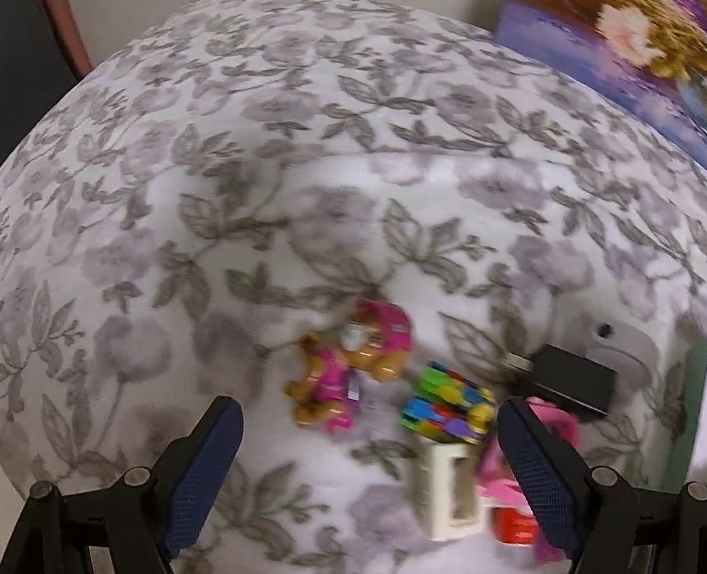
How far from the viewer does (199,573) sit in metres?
0.158

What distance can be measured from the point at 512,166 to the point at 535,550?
0.894 ft

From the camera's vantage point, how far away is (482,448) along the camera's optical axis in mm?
165

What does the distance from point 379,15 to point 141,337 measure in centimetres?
46.0

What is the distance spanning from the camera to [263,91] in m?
0.319

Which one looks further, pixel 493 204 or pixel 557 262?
pixel 493 204

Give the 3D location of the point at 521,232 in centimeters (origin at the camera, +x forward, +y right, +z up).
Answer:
(24.9, 12.3, 4.1)

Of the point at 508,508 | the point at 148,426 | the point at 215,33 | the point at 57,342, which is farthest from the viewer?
the point at 215,33

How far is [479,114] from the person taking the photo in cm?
30.3

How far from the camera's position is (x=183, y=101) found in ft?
1.053

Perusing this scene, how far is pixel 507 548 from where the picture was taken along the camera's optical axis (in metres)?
0.164

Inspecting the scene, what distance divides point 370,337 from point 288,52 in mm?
342

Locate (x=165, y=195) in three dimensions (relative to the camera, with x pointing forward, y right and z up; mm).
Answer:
(266, -152, 75)

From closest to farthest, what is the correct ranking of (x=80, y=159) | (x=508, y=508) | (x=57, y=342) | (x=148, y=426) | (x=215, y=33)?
1. (x=508, y=508)
2. (x=148, y=426)
3. (x=57, y=342)
4. (x=80, y=159)
5. (x=215, y=33)

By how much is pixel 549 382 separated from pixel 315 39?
41.7 cm

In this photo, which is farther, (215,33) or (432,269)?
(215,33)

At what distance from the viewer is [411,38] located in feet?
1.186

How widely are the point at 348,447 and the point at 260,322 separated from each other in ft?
0.303

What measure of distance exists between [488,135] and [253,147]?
0.661ft

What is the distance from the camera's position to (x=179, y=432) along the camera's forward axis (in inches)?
7.67

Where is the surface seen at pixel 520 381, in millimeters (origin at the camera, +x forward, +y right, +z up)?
(191, 95, -54)

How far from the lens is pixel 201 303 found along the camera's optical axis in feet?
0.750

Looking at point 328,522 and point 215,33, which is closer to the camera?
point 328,522
